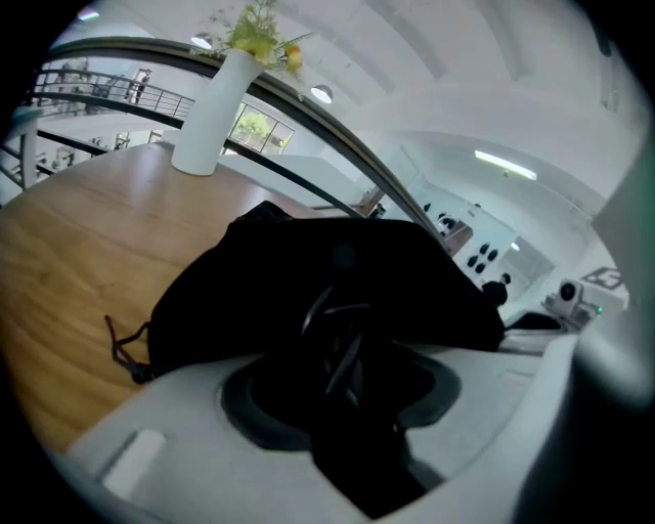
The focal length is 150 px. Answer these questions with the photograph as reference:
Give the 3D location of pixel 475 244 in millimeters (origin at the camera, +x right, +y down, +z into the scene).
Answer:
(3147, -360, 2702)

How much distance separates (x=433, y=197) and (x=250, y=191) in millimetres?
4368

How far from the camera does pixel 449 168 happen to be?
2574 mm

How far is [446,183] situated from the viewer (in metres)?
3.007

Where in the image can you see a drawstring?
(117, 350)

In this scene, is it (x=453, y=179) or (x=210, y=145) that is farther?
(x=453, y=179)

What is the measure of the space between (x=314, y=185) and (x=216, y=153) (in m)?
0.361

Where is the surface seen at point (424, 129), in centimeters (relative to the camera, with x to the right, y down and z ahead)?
(127.4, -183.7, 158.7)

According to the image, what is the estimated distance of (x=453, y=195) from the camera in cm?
299.6

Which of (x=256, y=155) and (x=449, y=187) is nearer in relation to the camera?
(x=256, y=155)

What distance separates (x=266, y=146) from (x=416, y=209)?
537.4 cm

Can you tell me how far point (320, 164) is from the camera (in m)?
1.689

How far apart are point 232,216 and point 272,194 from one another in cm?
21.2

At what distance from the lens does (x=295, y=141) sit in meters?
4.111

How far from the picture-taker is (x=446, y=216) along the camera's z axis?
3128mm

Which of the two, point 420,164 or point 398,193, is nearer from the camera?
point 398,193

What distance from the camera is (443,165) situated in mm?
2608

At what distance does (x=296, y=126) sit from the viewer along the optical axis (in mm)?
3886
